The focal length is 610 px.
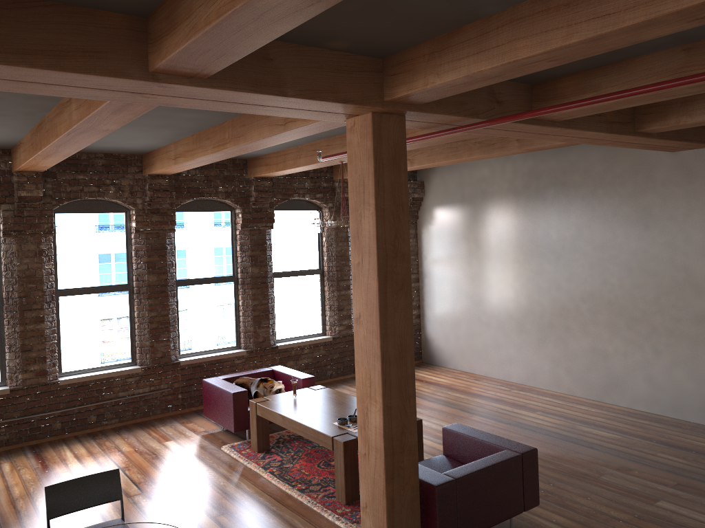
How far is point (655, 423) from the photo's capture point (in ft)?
22.8

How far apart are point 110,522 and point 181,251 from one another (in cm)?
511

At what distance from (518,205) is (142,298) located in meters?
5.32

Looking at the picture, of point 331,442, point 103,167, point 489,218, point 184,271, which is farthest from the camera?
point 489,218

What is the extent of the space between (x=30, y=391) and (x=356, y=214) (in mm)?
5113

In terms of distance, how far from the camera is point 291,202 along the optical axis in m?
9.27

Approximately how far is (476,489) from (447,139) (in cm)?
296

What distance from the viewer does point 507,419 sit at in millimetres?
7283

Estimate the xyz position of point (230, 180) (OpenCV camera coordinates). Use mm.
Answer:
(-1689, -771, 8479)

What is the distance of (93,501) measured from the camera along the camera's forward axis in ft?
11.3

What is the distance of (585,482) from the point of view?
543cm

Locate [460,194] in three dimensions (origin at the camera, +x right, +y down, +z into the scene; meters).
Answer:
(1.72, -0.65, 9.69)

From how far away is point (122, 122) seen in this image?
4.20 meters

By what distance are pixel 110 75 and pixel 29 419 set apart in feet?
18.5

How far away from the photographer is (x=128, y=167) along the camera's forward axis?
25.1ft

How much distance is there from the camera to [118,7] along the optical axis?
282 cm

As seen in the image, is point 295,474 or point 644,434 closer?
point 295,474

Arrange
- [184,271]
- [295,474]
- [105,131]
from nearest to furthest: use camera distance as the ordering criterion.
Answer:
[105,131] < [295,474] < [184,271]

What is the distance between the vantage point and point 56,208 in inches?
289

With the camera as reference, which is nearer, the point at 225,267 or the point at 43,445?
the point at 43,445

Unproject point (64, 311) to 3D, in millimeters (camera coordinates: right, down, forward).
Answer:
(-3492, 922, 7392)

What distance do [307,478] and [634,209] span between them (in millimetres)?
4933

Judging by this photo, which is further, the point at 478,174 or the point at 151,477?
the point at 478,174
